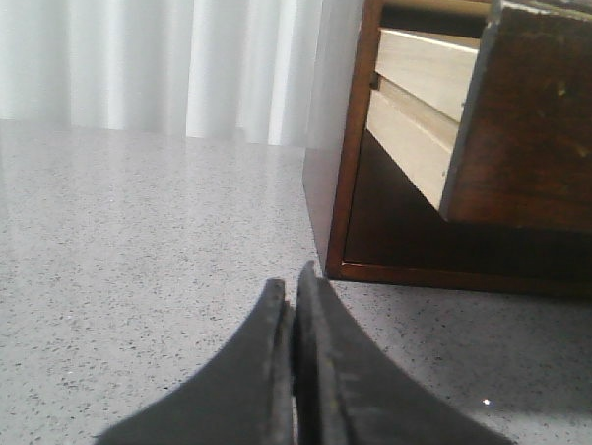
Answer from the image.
Q: closer to camera: point (235, 88) or point (437, 114)? Tell me briefly.
A: Point (437, 114) is closer.
Q: does point (355, 116) sit closer to the lens than point (348, 406) does
(yes/no)
A: no
Q: Could you tell me how far apart point (437, 114) and point (379, 22) really are? Tell me briefly.
A: Best guess: 12 cm.
